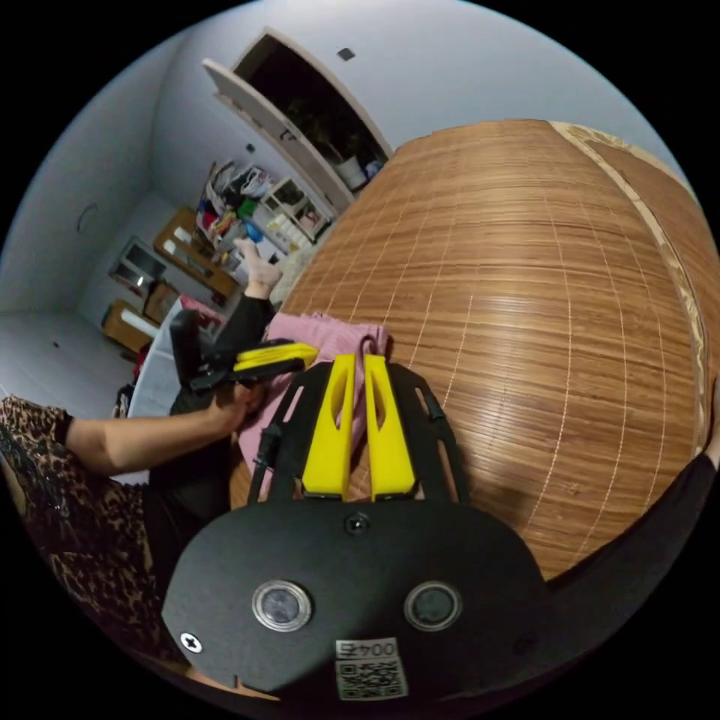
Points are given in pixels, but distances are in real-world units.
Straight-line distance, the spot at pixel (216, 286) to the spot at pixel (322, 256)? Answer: 4.78 meters
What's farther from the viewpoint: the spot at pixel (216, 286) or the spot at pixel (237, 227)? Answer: The spot at pixel (216, 286)
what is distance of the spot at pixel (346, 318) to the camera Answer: 0.42 meters
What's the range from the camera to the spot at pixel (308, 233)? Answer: 2.46 meters
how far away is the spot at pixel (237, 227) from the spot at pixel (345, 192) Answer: 1.66 meters
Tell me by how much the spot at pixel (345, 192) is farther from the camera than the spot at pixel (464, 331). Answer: 1.23 meters
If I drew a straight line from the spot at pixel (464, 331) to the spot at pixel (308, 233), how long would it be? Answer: 2.92 meters
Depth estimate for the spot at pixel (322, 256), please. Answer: 0.61 meters
